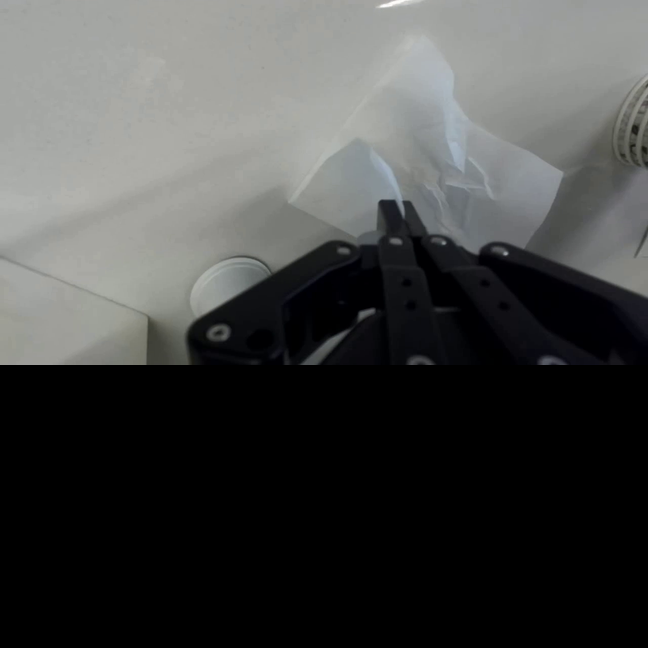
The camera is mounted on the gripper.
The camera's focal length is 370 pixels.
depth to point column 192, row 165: 19.8 cm
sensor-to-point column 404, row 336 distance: 7.6 cm
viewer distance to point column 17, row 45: 15.4 cm
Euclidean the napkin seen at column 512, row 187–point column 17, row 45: 30.5 cm
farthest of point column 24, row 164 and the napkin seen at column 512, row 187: The napkin seen at column 512, row 187
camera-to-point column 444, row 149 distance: 25.4 cm
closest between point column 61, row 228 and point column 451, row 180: Point column 61, row 228
